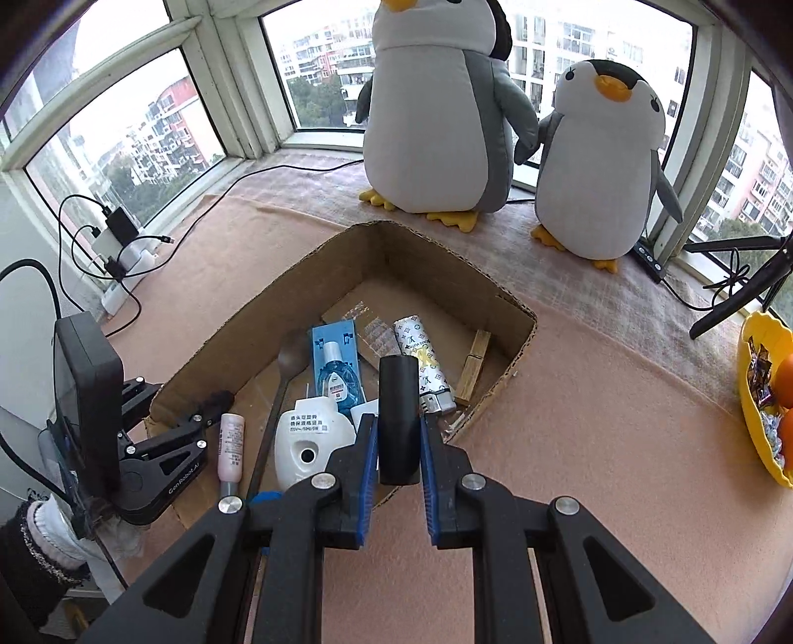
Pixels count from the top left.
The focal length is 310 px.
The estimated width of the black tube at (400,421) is 17 millimeters.
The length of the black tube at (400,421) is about 53 millimeters.
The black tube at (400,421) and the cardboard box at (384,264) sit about 203 millimeters from each other.
